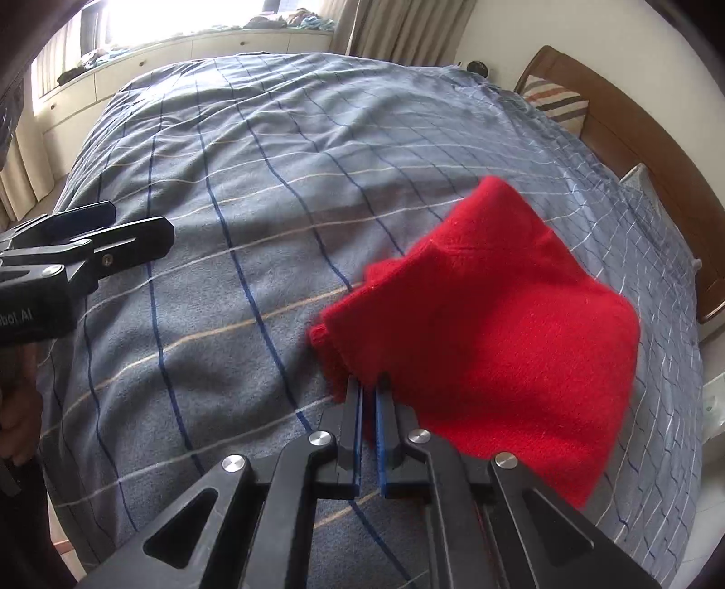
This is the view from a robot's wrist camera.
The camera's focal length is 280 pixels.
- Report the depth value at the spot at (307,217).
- 16.4 centimetres
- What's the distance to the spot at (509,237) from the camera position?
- 15.9 centimetres
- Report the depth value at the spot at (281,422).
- 10.5 centimetres
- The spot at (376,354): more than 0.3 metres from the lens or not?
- no
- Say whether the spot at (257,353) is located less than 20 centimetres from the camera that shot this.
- yes
